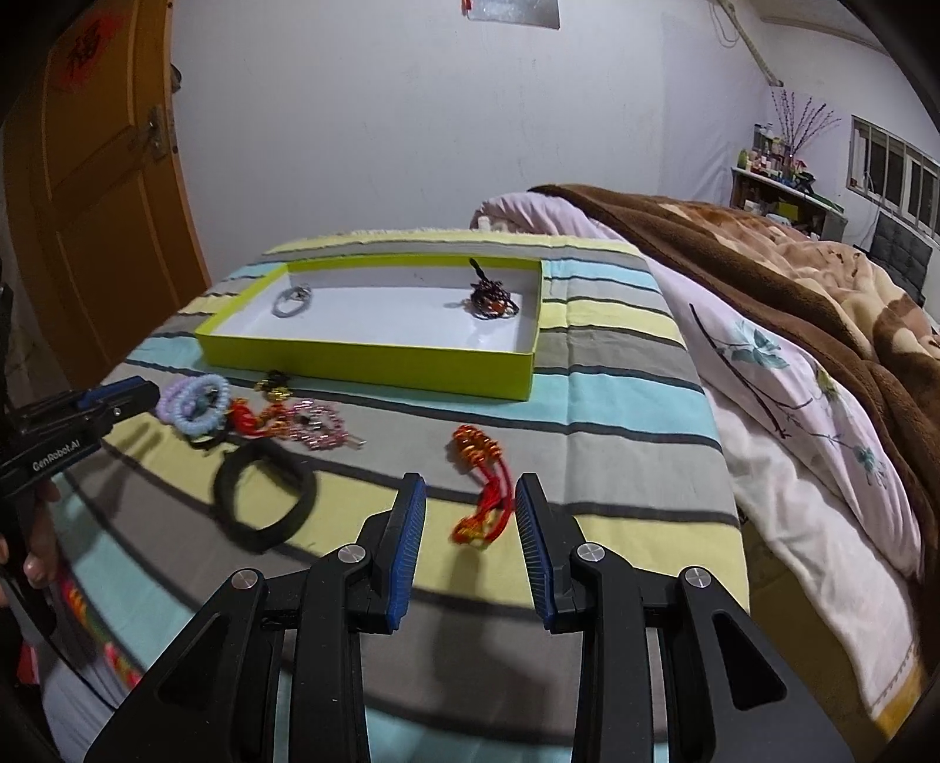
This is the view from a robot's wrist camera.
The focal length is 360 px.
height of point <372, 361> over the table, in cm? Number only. 2.0
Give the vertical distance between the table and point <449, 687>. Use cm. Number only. 0.0
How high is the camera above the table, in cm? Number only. 14.6
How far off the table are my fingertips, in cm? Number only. 3.3
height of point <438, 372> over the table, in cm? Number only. 1.6
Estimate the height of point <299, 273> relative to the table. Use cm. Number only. 1.9
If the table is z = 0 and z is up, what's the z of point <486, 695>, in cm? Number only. 0.0
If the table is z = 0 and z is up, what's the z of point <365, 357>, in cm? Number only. 2.3
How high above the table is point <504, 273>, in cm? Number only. 1.7
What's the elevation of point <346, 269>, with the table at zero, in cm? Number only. 1.9
